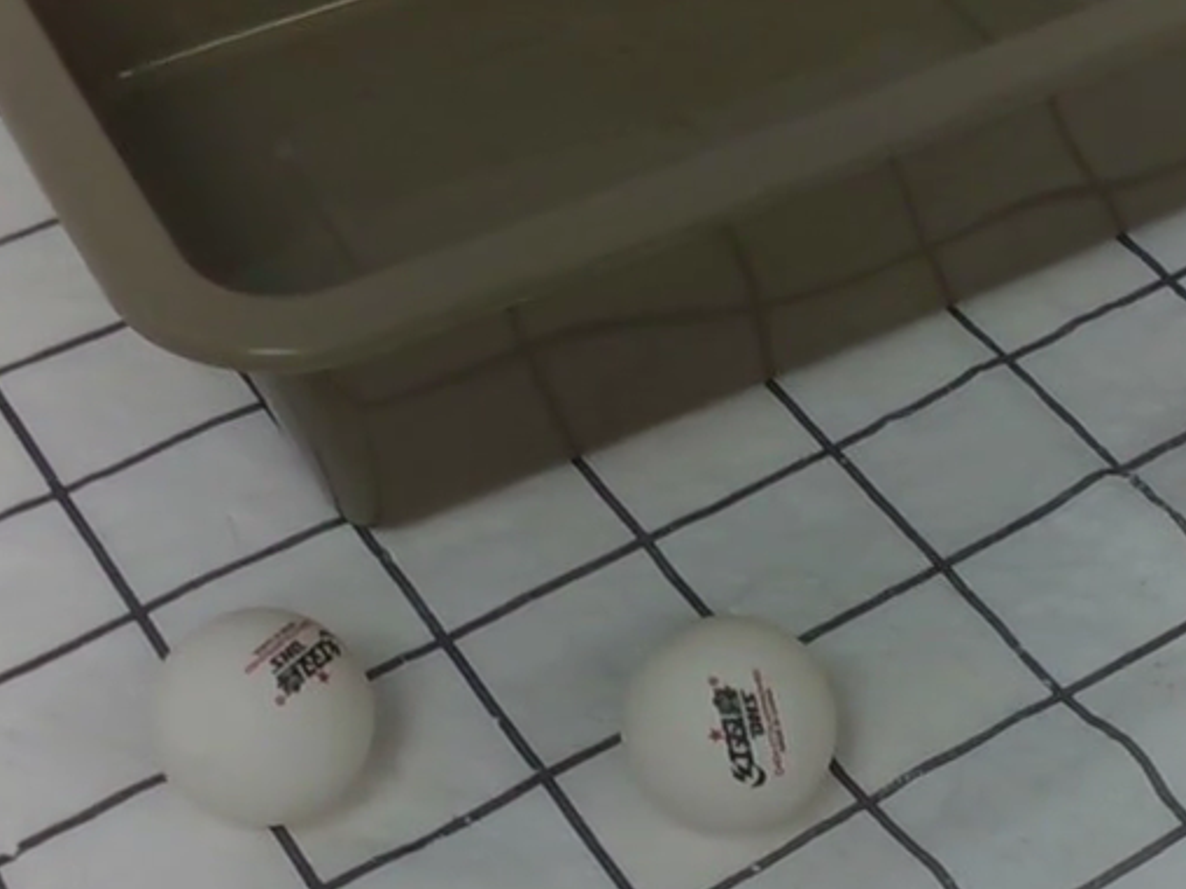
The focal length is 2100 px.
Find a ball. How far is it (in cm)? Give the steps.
Location: (269, 701)
Opposite edges: (155, 718), (374, 718)
Apparent size = 374 - 155 = 219 px
Real size ≈ 3.9 cm
Distance from the camera = focal length × real size / apparent size = 2100 × 3.9 / 219 = 37.4 cm
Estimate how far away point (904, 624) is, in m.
0.430
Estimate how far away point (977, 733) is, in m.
0.413
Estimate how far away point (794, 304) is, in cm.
44.1
